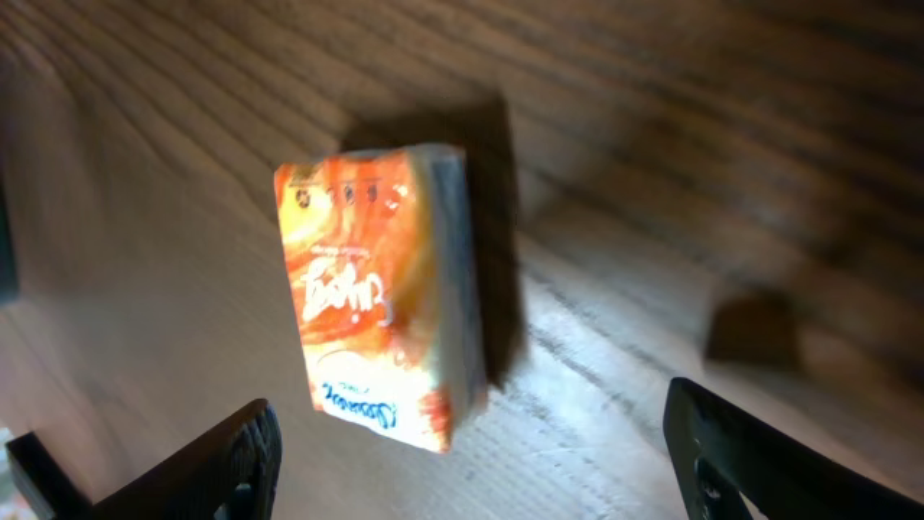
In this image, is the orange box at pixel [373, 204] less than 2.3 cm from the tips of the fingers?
No
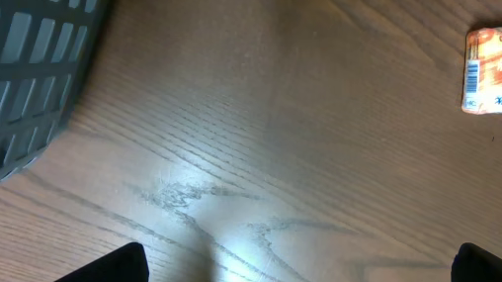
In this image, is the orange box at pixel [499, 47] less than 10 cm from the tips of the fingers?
No
